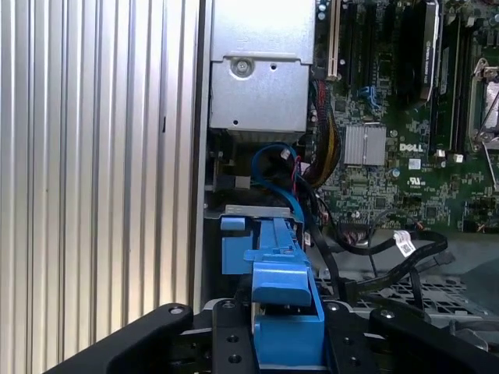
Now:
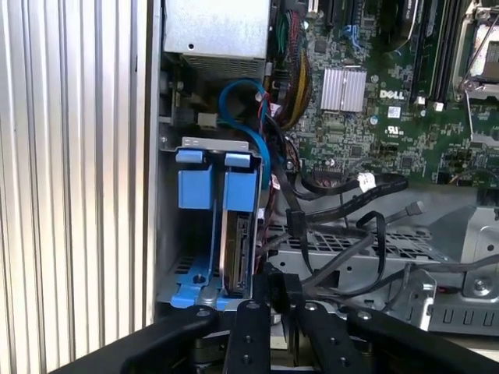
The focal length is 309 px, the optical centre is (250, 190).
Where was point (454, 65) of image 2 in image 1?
[468, 118]
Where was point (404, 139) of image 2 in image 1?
[426, 189]
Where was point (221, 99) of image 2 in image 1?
[254, 161]
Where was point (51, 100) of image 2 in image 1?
[82, 161]
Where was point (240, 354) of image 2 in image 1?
on the gripper
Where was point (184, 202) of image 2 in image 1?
[227, 268]
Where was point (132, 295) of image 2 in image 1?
hidden
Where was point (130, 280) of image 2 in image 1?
hidden
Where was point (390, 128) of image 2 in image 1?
[411, 179]
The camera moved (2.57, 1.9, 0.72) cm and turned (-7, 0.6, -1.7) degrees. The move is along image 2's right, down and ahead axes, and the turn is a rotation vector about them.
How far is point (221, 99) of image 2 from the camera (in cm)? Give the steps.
Match in image 1: (254, 161)
Lens distortion: small
Corrected for the turn = (254, 161) rotated by (7, -0.6, 1.7) degrees = (252, 122)
Disparity in x = 252 − 221 = 31 px
Pixels from centre = 252 − 250 = 2 px
Depth = (focal length × move right − pixels from centre × move ahead) ÷ disparity = (309 × 2.57 − 2 × 0.72) ÷ 31 = (794.13 − 1.44) ÷ 31 = 792.69 ÷ 31 = 25.6 cm
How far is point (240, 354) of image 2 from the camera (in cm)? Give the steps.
Match in image 1: it moves with the camera, so can't triangulate
Depth ≈ 8.5 cm
